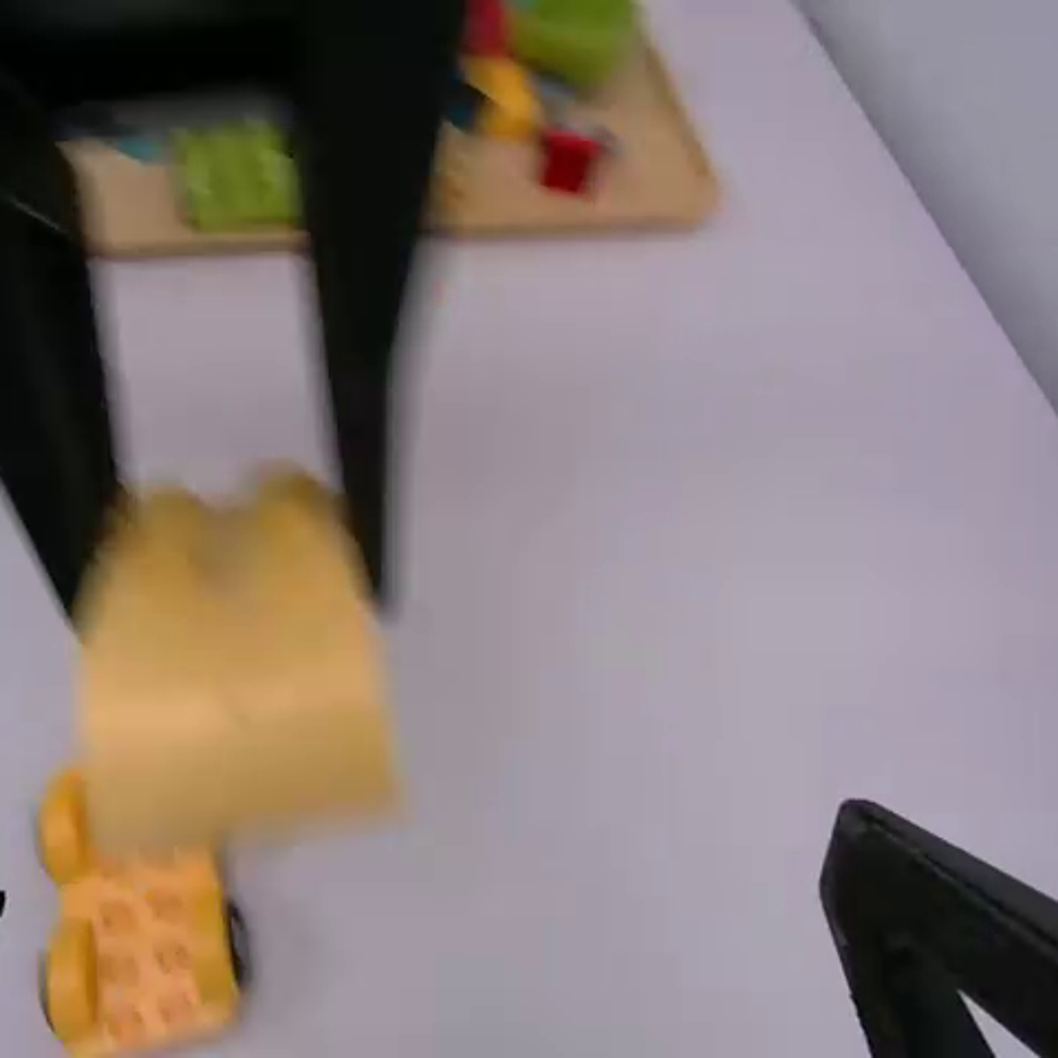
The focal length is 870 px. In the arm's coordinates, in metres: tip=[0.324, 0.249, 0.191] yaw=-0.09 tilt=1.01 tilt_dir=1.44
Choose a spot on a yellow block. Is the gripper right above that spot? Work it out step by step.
Yellow block: pixel (230, 710)
Going straight down, the gripper lands at: (373, 1003)
Gap right in the picture ≈ -0.019 m
Gap up in the picture ≈ 0.012 m
Picture right, in the arm's axes = (cos(yaw), sin(yaw)) = (cos(-0.09), sin(-0.09)) = (0.996, -0.090)
Picture up, in the arm's axes = (-sin(yaw), cos(yaw)) = (0.090, 0.996)
Move = gap right × picture right + gap up × picture up = -0.019 × (0.996, -0.090) + 0.012 × (0.090, 0.996) = (-0.018, 0.014) m
New position = tip + move = (0.324, 0.249) + (-0.018, 0.014) = (0.306, 0.263) m
Length of the move = √((-0.018)² + 0.014²) = 0.023 m
Lined up (within 0.02 m)? 0.023 ≥ 0.02, so no
